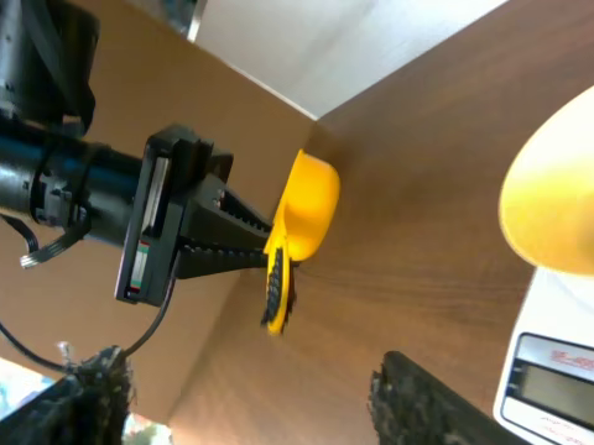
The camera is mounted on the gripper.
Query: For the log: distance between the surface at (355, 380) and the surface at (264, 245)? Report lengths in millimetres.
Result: 245 millimetres
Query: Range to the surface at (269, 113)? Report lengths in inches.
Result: 39.6 inches
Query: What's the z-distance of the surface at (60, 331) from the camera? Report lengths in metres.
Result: 0.793 metres
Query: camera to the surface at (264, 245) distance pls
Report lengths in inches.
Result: 9.2 inches
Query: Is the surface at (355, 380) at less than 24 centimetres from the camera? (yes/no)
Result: No
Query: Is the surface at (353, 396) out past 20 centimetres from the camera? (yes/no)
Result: Yes
